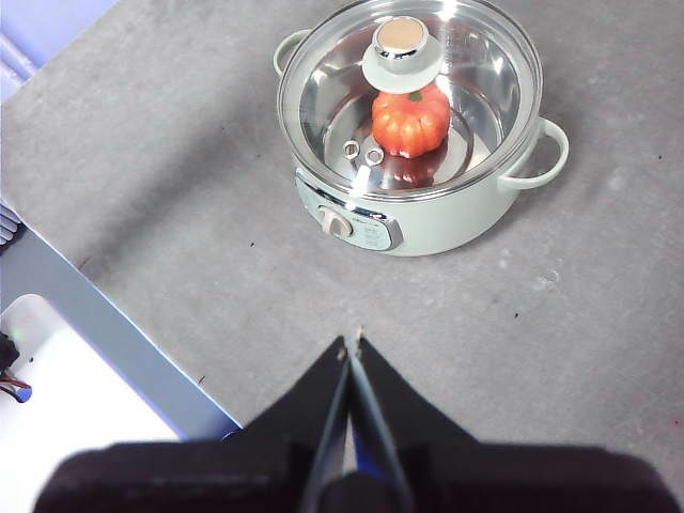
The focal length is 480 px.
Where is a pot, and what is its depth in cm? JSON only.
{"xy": [428, 230], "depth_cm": 44.5}
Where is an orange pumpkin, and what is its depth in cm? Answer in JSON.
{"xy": [410, 124], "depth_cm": 46.4}
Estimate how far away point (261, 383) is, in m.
0.497
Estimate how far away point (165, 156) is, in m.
0.633
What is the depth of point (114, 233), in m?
0.597
